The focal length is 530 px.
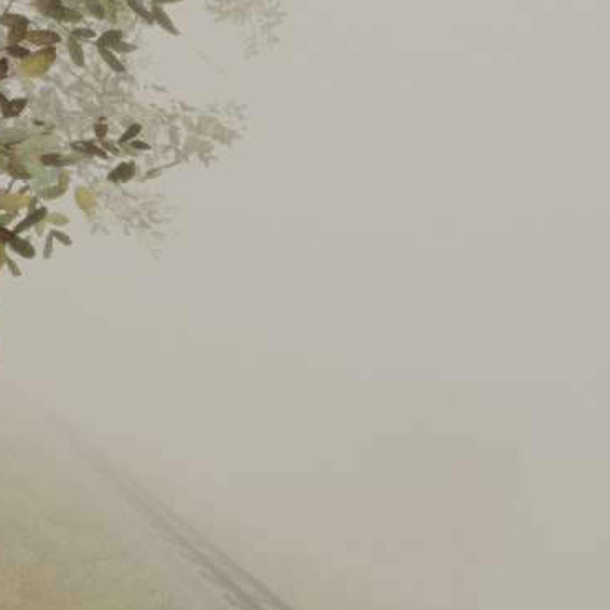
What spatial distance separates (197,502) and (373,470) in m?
19.2

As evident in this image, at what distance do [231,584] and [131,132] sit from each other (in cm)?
1212

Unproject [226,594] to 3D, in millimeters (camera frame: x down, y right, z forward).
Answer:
(6034, -1742, 11826)

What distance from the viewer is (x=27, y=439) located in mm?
20063

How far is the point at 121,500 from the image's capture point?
17033 mm

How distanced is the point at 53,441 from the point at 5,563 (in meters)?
18.4

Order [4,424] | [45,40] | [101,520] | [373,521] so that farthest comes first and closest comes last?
[373,521] > [4,424] > [101,520] > [45,40]

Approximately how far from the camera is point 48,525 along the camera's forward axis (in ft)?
36.1

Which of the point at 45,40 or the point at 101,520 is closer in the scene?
the point at 45,40

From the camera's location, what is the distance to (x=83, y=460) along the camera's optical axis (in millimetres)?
21610

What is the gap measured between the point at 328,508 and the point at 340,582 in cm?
2140

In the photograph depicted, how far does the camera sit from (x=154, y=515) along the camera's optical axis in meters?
16.4

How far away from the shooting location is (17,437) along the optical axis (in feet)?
65.4

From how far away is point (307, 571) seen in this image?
25.4m

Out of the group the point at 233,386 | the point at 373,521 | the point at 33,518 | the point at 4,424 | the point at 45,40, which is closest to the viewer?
the point at 45,40

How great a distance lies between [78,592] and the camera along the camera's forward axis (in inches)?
328

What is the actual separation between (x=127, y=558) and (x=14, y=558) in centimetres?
430

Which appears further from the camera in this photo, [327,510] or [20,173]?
[327,510]
